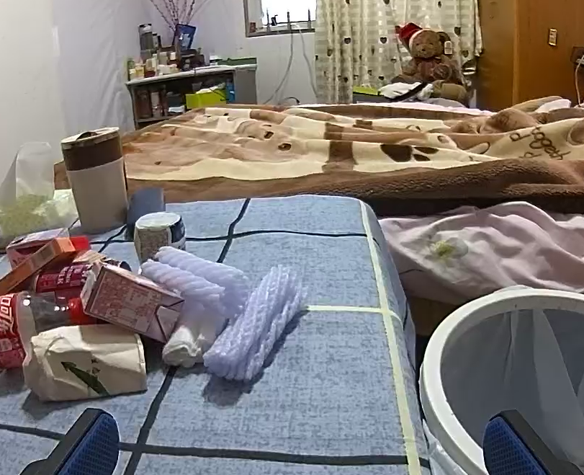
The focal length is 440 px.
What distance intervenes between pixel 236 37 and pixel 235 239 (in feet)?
8.587

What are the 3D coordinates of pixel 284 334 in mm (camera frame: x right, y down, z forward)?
(-6, 73, 331)

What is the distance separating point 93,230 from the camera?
0.571m

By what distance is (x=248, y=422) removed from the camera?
250mm

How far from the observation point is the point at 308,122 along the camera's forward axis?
1.377 metres

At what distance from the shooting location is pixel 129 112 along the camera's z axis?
2.540 meters

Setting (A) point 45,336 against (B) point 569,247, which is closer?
(A) point 45,336

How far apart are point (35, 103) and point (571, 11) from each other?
2.535 metres

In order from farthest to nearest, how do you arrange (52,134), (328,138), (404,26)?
1. (404,26)
2. (52,134)
3. (328,138)

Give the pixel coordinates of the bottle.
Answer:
(19,326)

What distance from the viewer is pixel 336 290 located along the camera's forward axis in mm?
383

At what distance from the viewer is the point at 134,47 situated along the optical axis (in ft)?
8.286

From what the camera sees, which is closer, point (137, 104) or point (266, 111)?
point (266, 111)

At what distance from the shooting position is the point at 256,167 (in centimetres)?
99.1

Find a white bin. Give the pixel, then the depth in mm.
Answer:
(570,398), 343 mm

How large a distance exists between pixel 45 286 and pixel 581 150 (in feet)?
3.562

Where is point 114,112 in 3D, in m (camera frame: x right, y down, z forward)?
(-1.029, -0.753, 2.380)

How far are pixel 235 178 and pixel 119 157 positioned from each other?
36.9 centimetres

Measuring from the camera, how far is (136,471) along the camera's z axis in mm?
213
